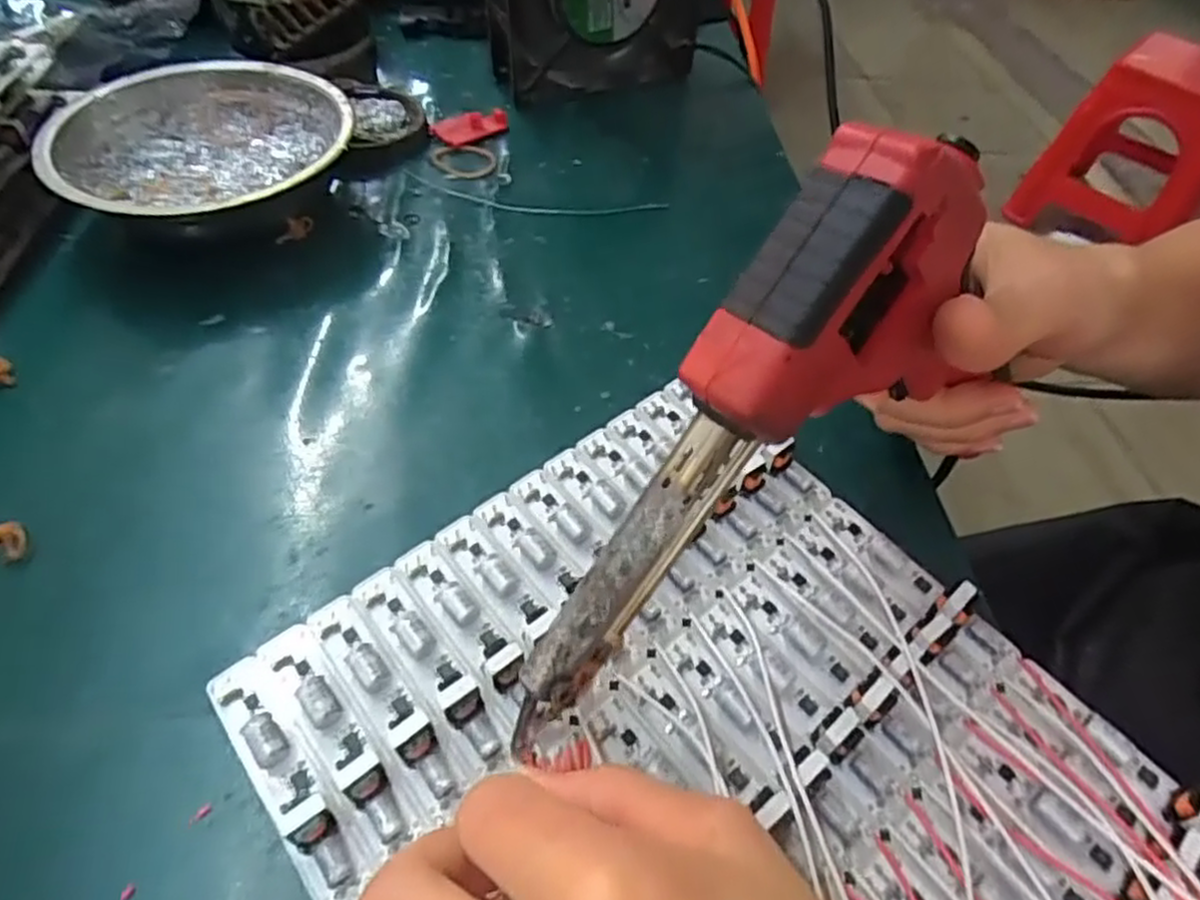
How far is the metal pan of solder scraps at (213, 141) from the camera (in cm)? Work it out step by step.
Endpoints: (34, 174), (353, 109)
True span ~ 15.2 cm
Span in pixels = sqrt((353 - 34)**2 + (174 - 109)**2) = 326 px
Focal length ~ 750 px
Distance = focal length * true span / span in pixels = 750 * 15.2 / 326 = 35.0 cm
